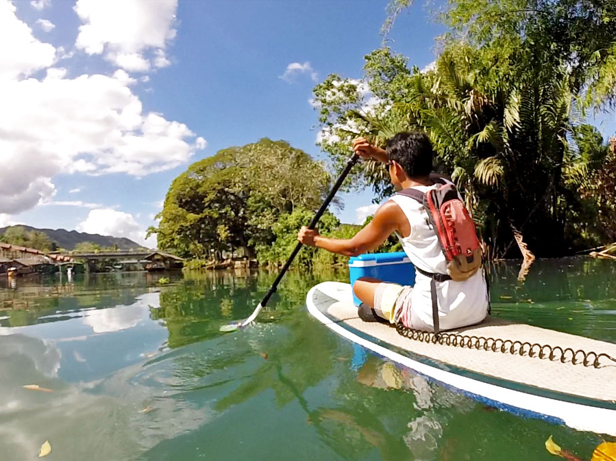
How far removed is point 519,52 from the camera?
42.7 ft

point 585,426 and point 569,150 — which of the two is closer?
point 585,426

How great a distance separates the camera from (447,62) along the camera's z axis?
12.6m

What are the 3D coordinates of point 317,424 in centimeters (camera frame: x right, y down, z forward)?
(4, 82, 198)

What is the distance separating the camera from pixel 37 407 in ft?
7.83

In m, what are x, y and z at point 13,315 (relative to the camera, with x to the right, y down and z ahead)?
(-3.94, 1.14, 6.25)

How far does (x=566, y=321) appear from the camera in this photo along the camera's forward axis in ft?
12.3

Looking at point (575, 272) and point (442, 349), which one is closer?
point (442, 349)

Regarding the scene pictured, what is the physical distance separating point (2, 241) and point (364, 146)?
1581 inches

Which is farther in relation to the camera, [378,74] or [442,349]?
[378,74]

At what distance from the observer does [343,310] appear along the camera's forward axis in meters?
3.97

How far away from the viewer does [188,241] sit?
30.8 metres

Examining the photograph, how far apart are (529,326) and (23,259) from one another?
34640 mm

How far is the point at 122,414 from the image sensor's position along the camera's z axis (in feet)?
7.25

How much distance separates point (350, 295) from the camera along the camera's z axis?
4.73 m

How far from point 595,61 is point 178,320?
1131cm

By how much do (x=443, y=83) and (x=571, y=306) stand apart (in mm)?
9725

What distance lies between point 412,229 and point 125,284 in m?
13.7

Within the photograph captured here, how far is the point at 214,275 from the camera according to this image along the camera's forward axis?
18949 mm

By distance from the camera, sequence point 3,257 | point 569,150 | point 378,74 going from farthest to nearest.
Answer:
point 3,257 → point 378,74 → point 569,150

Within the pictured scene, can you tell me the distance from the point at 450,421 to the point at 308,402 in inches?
26.5

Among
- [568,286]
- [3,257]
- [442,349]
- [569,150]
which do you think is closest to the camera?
[442,349]

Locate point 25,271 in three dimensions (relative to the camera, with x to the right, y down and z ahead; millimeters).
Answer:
(-18076, 2653, 29950)
